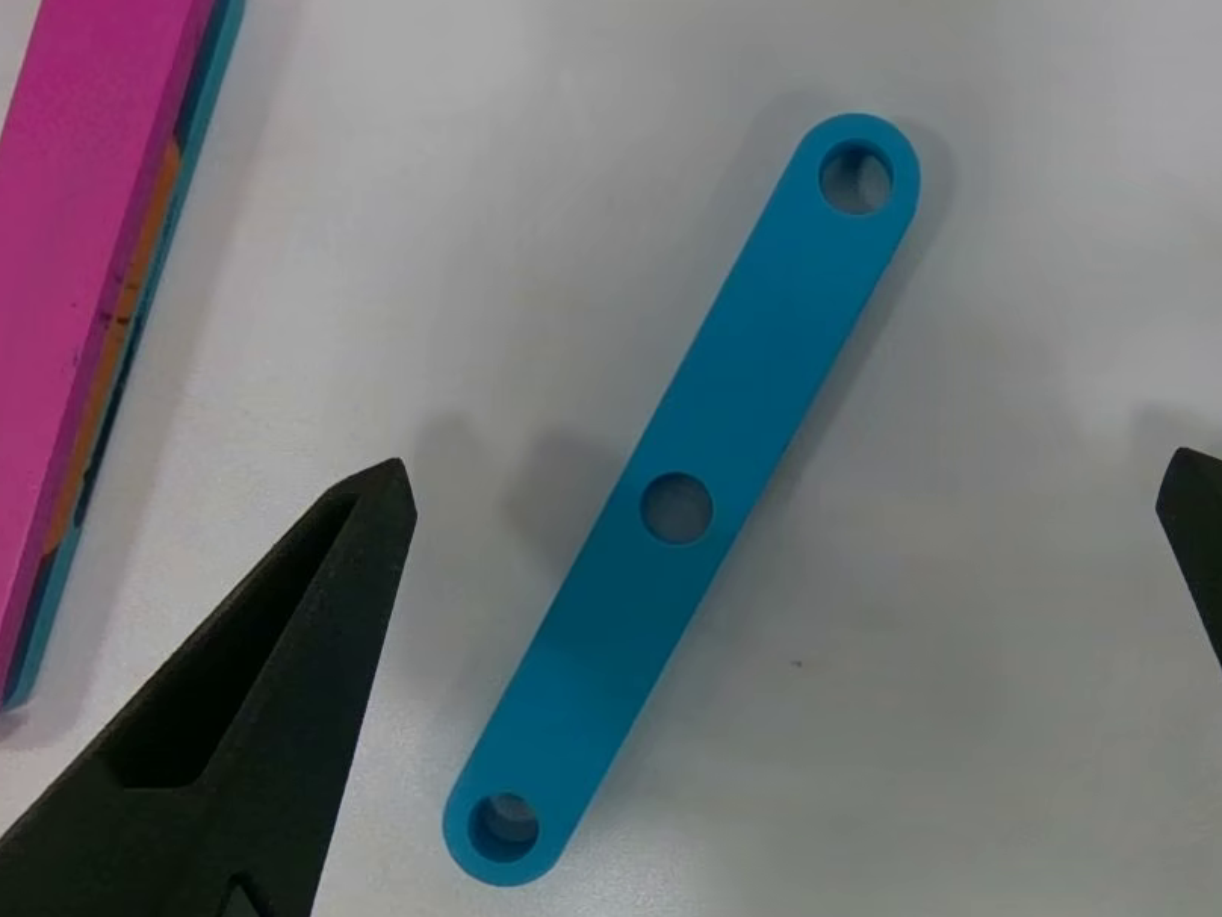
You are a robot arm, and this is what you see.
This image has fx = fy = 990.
Prompt: If the photo were cut along a vertical line running between the slanted blue strip at pixel (796, 292) and the pink strip at pixel (123, 20), which piece would hold the slanted blue strip at pixel (796, 292), the right or left one?
Response: right

Prompt: If some code reports x(the slanted blue strip at pixel (796, 292)) > x(the pink strip at pixel (123, 20)) for this photo, which way across the image, right or left, does its x-axis run?
Response: right

